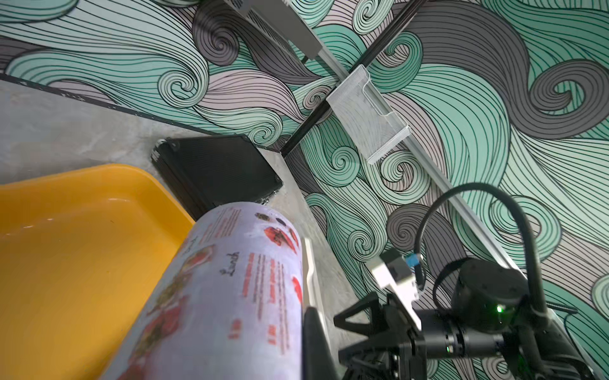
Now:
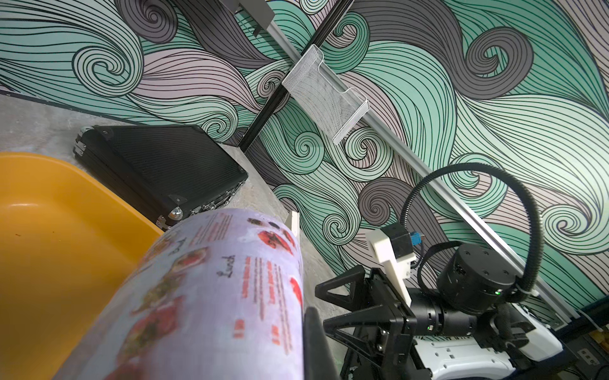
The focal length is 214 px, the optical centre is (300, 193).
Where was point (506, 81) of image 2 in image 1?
[577, 122]
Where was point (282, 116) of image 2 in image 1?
[324, 128]
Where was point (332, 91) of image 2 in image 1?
[374, 112]
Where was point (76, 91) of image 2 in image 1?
[158, 104]
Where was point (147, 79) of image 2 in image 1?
[210, 94]
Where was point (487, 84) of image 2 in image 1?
[552, 122]
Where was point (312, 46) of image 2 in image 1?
[360, 65]
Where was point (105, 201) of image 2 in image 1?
[168, 204]
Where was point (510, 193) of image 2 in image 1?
[562, 248]
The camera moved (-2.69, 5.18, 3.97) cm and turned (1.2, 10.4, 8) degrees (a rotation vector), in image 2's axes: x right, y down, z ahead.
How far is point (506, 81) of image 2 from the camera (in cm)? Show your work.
Match in image 1: (577, 122)
Lens distortion: small, but non-square pixels can throw off triangulation
Estimated depth ≈ 54.5 cm
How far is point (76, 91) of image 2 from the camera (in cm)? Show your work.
Match in image 1: (158, 104)
Lens distortion: small
Corrected for the turn = (158, 104) rotated by (-1.2, -10.4, -8) degrees = (82, 122)
Parallax in y = 122 - 91 = 31 px
Pixels from centre = 122 - 193 = -71 px
Depth = (focal length · move down - pixels from centre · move ahead) / parallax = (214 · 5.18 - (-71) · 3.97) / 31 = (1108.52 - (-281.87)) / 31 = 1390.39 / 31 = 44.9 cm
